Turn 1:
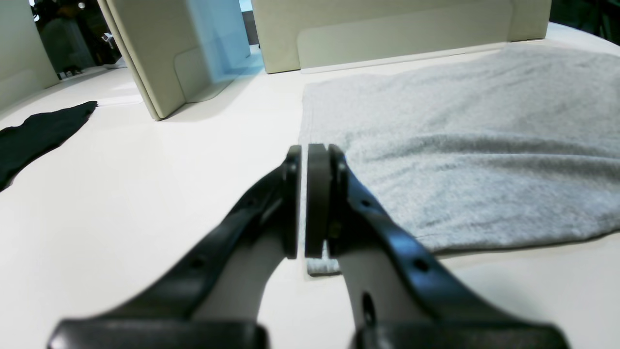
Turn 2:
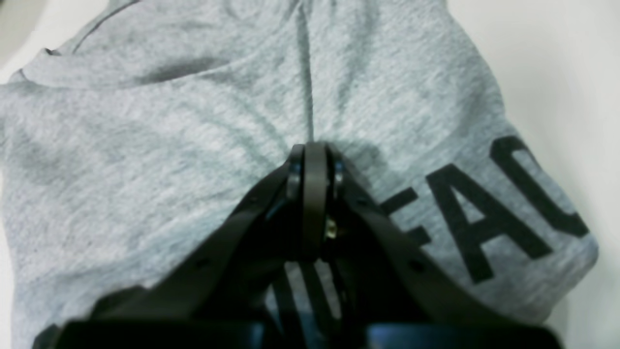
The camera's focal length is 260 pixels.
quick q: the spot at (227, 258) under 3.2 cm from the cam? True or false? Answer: False.
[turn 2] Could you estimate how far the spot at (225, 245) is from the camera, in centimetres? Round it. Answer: Close to 7 cm.
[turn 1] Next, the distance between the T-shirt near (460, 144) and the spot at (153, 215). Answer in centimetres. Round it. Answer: Roughly 34 cm.
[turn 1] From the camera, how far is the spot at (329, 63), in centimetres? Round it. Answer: 66 cm, roughly.
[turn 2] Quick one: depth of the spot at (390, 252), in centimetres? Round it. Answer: It's about 7 cm away.
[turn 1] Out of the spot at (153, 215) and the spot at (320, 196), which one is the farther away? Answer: It's the spot at (153, 215).
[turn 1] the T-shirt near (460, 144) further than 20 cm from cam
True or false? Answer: True.
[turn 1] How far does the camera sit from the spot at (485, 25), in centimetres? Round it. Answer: Its depth is about 62 cm.
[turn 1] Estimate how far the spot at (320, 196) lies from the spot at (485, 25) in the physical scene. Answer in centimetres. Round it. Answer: Around 76 cm.
